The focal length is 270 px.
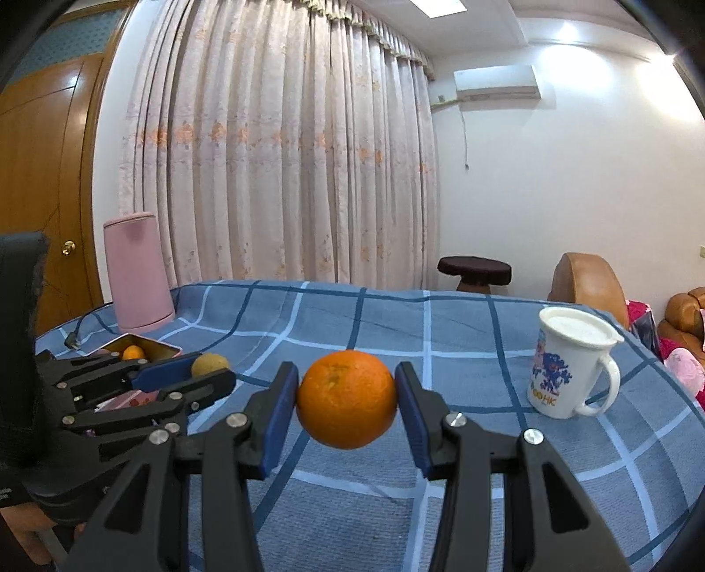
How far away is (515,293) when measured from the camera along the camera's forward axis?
6.882ft

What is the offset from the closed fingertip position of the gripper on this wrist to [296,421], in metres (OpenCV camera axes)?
(-0.046, 0.076, 0.103)

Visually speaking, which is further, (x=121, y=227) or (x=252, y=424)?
(x=121, y=227)

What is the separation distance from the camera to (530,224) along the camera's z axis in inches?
73.50

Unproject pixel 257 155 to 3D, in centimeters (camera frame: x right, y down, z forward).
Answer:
(-43.6, -73.3, 116.5)

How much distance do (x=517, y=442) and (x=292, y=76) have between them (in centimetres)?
169.8

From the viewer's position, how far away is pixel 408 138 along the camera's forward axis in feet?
6.229

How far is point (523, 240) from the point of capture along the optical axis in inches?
76.69

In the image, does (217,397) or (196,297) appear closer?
(217,397)

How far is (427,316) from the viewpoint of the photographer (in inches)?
15.04

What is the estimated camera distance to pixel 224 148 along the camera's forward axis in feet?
3.203

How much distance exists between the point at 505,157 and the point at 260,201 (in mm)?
2083

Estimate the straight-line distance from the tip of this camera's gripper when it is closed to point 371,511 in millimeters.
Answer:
108

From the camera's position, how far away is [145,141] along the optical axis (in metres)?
0.723

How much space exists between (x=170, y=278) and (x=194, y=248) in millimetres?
165

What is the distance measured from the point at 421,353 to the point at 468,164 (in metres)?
2.438

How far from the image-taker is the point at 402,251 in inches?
84.01

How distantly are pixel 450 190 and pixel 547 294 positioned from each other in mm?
1326

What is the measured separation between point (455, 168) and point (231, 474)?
2.718 metres

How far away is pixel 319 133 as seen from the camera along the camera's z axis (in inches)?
50.31

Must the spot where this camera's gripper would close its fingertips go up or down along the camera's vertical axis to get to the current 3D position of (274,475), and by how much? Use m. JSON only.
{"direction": "down", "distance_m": 0.098}

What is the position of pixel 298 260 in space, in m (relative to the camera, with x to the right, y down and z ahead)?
(-0.253, -0.224, 1.464)

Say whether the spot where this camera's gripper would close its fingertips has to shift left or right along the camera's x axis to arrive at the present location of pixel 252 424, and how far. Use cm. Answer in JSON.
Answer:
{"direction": "left", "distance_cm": 2.9}

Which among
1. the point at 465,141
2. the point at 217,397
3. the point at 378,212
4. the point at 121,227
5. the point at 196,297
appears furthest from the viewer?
the point at 465,141

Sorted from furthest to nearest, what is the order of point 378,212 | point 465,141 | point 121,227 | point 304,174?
1. point 465,141
2. point 378,212
3. point 304,174
4. point 121,227

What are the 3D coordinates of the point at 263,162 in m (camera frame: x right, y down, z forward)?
(-0.405, -0.700, 1.185)
